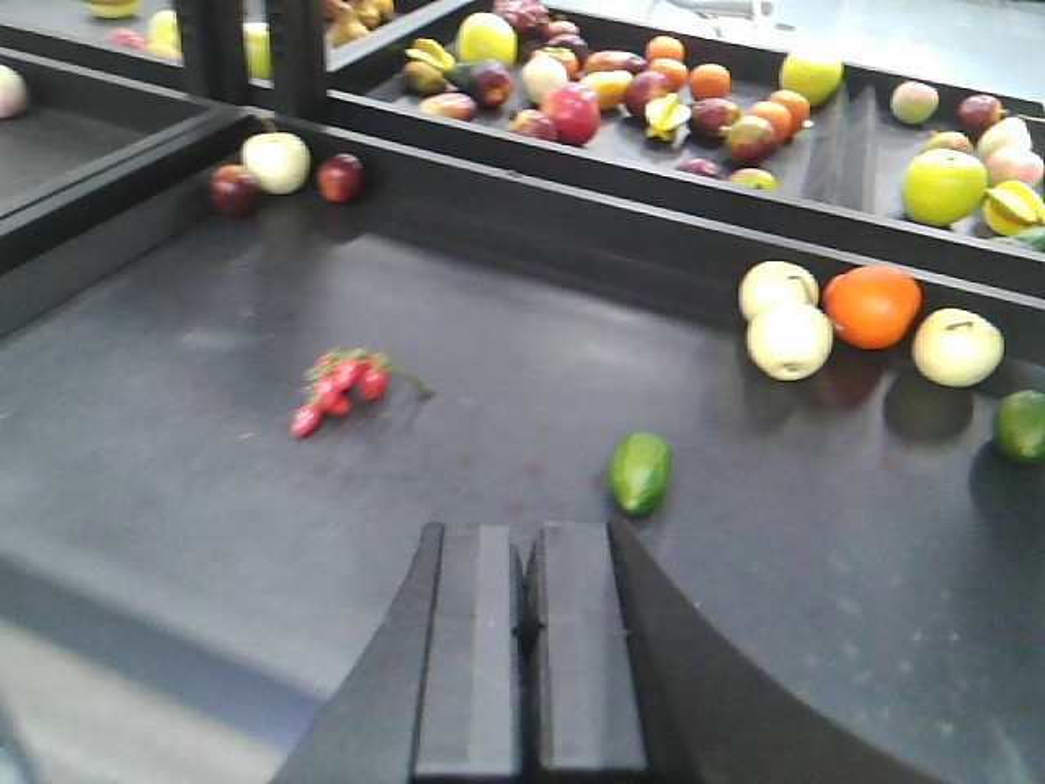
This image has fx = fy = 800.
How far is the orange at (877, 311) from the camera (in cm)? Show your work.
Actual size ~ 9.3 cm
Edges: (859, 266), (891, 345)
Size in the image = sqrt((891 - 859)**2 + (345 - 266)**2) = 85 px
Distance from the camera = focal length * actual size / size in the image = 800 * 9.3 / 85 = 87.5 cm
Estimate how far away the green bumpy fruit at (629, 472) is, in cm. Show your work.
Actual size ~ 4.8 cm
Edges: (609, 472), (668, 472)
Size in the image = 668 - 609 = 59 px
Distance from the camera = focal length * actual size / size in the image = 800 * 4.8 / 59 = 65.1 cm
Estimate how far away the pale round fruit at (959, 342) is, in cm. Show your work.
Actual size ~ 8.0 cm
Edges: (942, 384), (972, 312)
Size in the image = sqrt((972 - 942)**2 + (384 - 312)**2) = 78 px
Distance from the camera = focal length * actual size / size in the image = 800 * 8.0 / 78 = 82.1 cm
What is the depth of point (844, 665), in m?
0.579
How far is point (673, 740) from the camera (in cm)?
7.2
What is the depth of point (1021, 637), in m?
0.612
